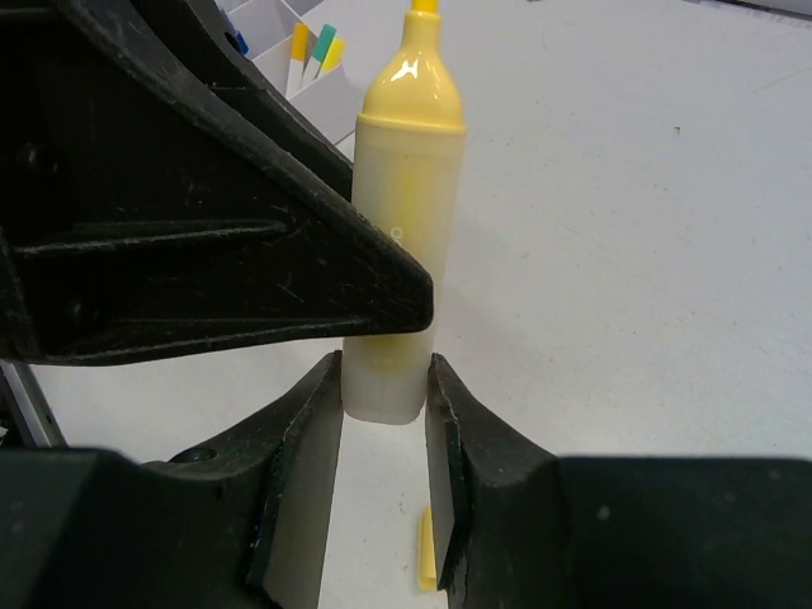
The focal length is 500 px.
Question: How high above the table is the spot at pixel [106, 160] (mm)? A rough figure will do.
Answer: 263 mm

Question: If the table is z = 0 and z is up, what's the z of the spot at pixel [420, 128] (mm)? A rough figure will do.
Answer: 249 mm

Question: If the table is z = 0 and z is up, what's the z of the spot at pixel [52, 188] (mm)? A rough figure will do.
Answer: 263 mm

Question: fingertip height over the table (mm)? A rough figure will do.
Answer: 183 mm

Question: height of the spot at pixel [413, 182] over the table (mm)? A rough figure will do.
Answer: 240 mm

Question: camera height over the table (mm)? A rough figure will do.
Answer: 314 mm

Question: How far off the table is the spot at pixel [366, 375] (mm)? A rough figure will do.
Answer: 199 mm

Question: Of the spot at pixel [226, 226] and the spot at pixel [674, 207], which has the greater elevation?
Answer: the spot at pixel [226, 226]

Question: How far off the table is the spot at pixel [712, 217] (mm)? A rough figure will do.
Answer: 0 mm

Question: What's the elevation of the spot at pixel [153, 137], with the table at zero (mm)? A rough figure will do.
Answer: 265 mm

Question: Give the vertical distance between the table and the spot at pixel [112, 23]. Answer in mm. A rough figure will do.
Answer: 281 mm

